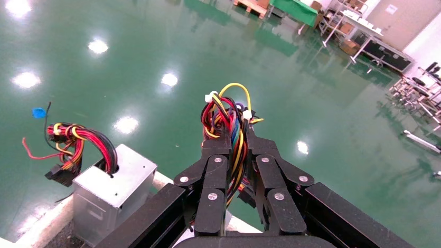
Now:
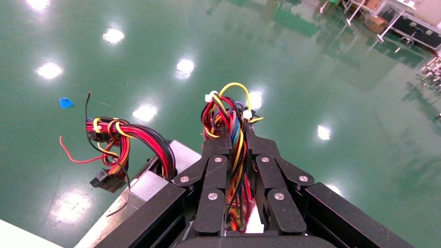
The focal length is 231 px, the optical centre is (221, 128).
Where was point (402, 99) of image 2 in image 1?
[373, 117]
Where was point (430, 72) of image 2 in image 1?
[397, 92]
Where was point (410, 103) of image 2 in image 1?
[380, 120]
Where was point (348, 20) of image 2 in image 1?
[324, 42]
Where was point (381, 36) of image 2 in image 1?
[353, 57]
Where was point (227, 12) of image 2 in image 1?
[210, 30]
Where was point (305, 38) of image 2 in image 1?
[284, 57]
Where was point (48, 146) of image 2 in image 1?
[17, 156]
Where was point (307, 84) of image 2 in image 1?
[284, 100]
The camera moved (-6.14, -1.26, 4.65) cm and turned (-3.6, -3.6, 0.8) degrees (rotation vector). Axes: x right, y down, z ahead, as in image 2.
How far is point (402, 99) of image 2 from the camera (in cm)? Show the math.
Match in image 1: (373, 117)
Lens distortion: small
Corrected for the turn = (373, 117) rotated by (3.6, 3.6, -0.8) degrees = (395, 99)
Disparity in x = 395 − 402 = -7 px, too small to triangulate
Depth by eye ≈ 343.0 cm
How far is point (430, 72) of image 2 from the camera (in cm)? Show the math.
Match in image 1: (397, 92)
Lens distortion: small
Corrected for the turn = (397, 92) rotated by (3.6, 3.6, -0.8) degrees = (423, 72)
Disparity in x = 423 − 430 = -7 px, too small to triangulate
Depth by eye ≈ 444.4 cm
